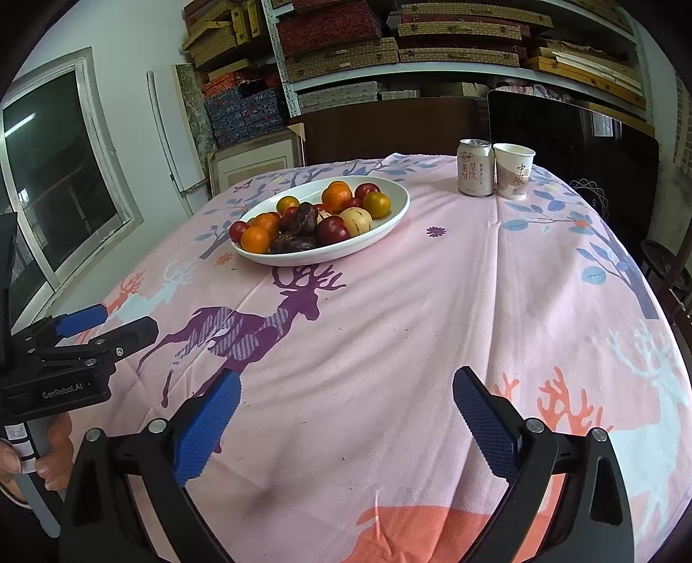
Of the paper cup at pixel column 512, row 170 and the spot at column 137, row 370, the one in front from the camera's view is the spot at column 137, row 370.
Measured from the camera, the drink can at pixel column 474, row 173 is 35.6 cm away.
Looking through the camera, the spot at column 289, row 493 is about 13.1 cm away.
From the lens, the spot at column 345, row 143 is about 109.7 cm away.
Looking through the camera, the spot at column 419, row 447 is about 14.3 cm away.
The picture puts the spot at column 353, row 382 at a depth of 19.0 cm.
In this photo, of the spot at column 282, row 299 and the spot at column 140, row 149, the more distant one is the spot at column 140, row 149.
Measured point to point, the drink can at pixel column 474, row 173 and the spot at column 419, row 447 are 39.0 cm apart.
